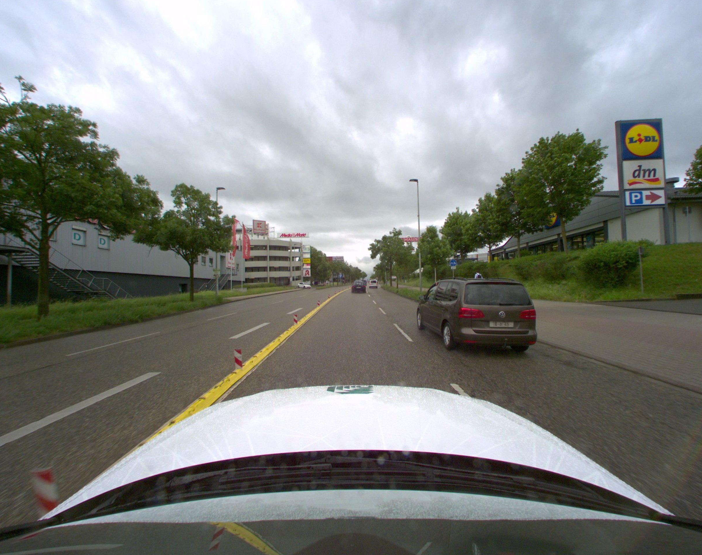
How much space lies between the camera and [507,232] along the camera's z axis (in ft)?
111

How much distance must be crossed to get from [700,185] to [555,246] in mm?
23522

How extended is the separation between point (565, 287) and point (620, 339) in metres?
12.4

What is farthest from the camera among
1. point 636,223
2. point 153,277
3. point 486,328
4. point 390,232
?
point 390,232

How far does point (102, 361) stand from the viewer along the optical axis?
5685 millimetres

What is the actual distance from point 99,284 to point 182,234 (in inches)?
677

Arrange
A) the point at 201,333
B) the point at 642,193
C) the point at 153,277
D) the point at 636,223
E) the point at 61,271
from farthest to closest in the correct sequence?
the point at 153,277, the point at 636,223, the point at 61,271, the point at 642,193, the point at 201,333

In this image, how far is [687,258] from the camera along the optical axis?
51.9 feet

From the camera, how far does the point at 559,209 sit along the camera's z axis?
2464 centimetres

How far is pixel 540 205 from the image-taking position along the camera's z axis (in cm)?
2507

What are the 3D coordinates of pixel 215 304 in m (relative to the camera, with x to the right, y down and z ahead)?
(-10.72, 2.11, 22.03)

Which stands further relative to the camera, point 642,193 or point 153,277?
point 153,277

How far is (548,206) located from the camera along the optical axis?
81.5 feet

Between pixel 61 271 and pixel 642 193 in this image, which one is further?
pixel 61 271

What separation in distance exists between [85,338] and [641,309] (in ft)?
65.6

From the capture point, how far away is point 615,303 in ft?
43.6

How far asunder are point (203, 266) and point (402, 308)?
43.5m

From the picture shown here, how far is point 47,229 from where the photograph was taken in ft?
35.7

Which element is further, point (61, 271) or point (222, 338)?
point (61, 271)

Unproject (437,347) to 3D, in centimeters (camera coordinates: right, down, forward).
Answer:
(196, 156, 642)

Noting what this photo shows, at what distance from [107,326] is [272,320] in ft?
22.0

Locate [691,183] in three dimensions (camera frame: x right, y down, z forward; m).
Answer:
(23.01, -6.28, 19.49)

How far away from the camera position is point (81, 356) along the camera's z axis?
20.7ft
